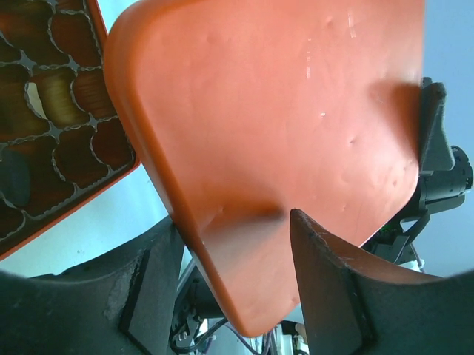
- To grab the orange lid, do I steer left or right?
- Right
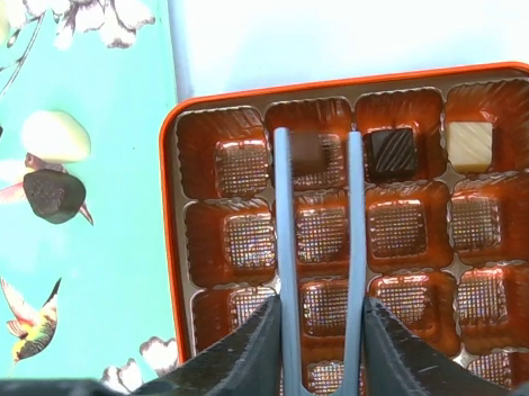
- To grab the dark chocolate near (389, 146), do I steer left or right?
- Right
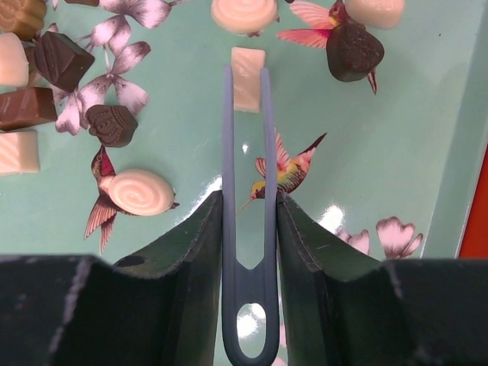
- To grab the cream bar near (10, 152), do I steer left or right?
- Left
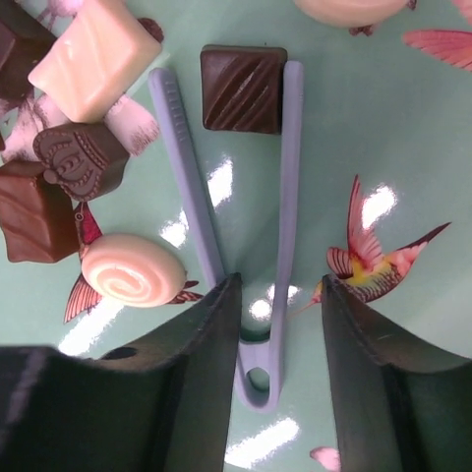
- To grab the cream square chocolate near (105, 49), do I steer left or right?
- Left
